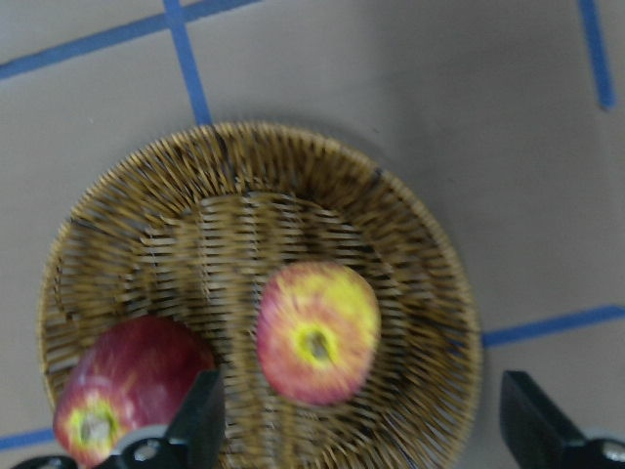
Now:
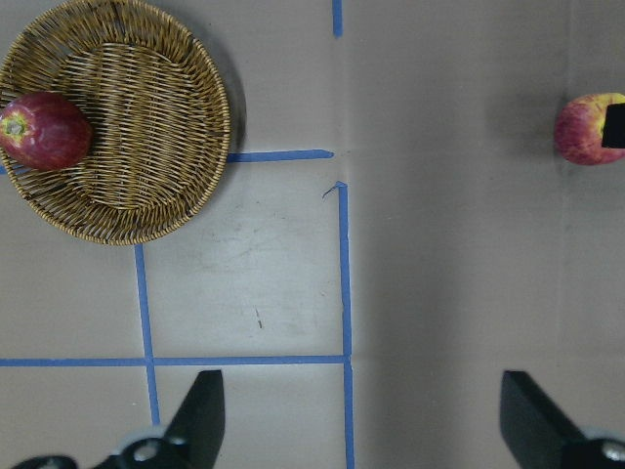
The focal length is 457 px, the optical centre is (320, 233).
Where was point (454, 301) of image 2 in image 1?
out of view
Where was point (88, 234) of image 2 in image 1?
out of view
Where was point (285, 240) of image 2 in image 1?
hidden
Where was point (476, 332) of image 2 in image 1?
out of view
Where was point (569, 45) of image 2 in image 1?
out of view
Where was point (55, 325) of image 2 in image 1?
out of view
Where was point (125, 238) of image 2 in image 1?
out of view
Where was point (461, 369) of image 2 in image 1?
out of view
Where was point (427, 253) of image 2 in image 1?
out of view
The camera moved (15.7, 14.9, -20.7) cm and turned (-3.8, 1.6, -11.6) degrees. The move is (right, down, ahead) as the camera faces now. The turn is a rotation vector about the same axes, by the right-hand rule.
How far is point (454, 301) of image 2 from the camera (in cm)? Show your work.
Match in image 1: out of view, so can't triangulate
Depth ≈ 51.2 cm
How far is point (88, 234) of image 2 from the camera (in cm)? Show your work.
Match in image 1: out of view, so can't triangulate
Depth ≈ 48.8 cm
